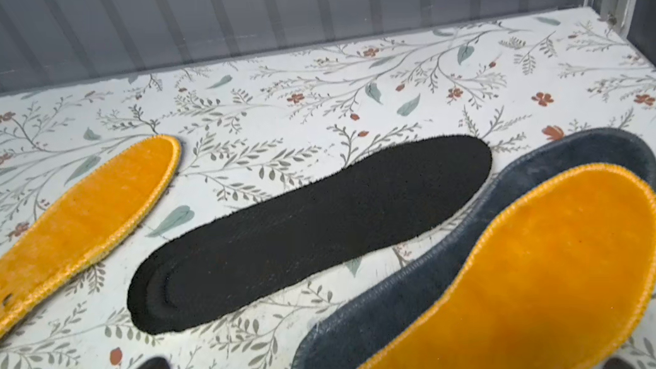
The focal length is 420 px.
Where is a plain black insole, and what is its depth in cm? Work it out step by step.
Position in the image: (313, 227)
Opposite edges: (127, 305), (491, 154)
Apparent span = sqrt((491 - 127)^2 + (305 - 154)^2) = 394 px
Physical span: about 23.5 cm
Depth = focal length * physical span / apparent span = 420 * 23.5 / 394 = 25.1 cm
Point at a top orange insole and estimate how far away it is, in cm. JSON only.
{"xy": [489, 312], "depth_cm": 20.6}
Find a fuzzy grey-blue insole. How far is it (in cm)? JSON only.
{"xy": [556, 156], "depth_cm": 28.8}
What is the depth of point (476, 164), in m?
0.289
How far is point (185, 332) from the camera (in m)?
0.232
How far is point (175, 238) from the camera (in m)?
0.265
